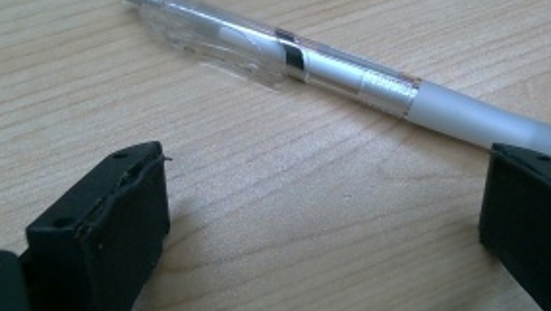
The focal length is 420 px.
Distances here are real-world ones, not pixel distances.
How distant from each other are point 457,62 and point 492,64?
1.1 centimetres

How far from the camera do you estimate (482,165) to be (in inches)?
4.48

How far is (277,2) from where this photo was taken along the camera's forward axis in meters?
0.140

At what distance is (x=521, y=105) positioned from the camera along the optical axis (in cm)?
12.1

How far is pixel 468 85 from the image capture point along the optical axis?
0.124 metres

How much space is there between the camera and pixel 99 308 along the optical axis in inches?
2.59

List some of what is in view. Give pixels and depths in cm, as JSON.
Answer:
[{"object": "pen", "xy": [358, 78], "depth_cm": 11.6}]

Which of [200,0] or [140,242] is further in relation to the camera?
[200,0]

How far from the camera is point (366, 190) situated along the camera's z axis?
0.110 m

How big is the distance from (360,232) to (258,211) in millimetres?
26

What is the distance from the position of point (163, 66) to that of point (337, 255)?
0.249 feet

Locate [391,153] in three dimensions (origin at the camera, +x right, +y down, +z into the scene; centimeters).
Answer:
(3.2, -0.1, 11.5)

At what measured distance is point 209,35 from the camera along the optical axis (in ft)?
0.422

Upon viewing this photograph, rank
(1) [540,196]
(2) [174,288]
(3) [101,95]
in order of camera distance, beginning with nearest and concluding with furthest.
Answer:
(1) [540,196]
(2) [174,288]
(3) [101,95]

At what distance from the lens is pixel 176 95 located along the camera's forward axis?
0.123m

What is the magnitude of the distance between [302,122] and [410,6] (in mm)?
59

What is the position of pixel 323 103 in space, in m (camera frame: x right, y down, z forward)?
(0.014, -0.015, 0.122)

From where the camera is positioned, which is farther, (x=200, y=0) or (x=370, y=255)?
(x=200, y=0)
